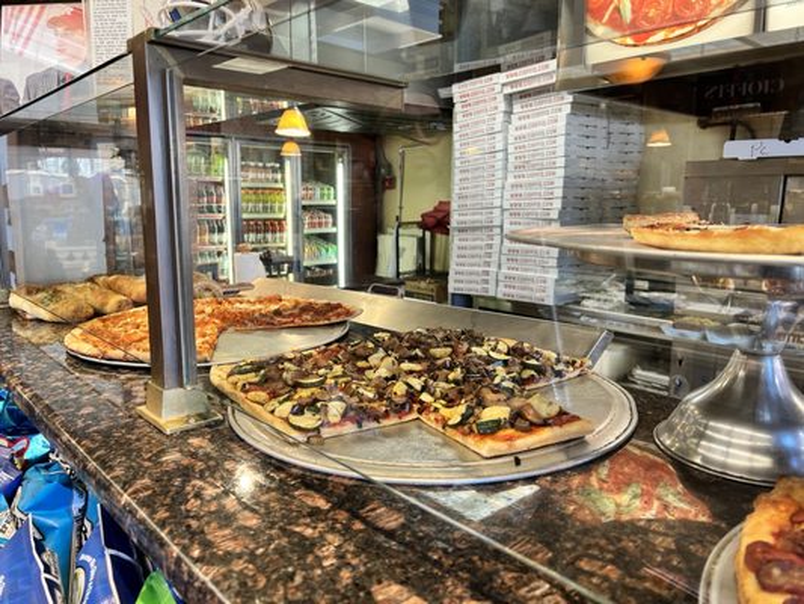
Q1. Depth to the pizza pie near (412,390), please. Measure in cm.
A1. 93 centimetres.

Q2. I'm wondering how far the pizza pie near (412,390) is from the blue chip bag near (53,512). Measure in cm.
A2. About 57 centimetres apart.

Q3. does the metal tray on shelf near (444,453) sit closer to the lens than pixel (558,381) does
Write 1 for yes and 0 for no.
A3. 1

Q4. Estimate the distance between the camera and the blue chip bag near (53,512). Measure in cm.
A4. The blue chip bag near (53,512) sits about 111 centimetres away.

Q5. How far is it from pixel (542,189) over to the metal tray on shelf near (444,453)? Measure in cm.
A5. About 83 centimetres.

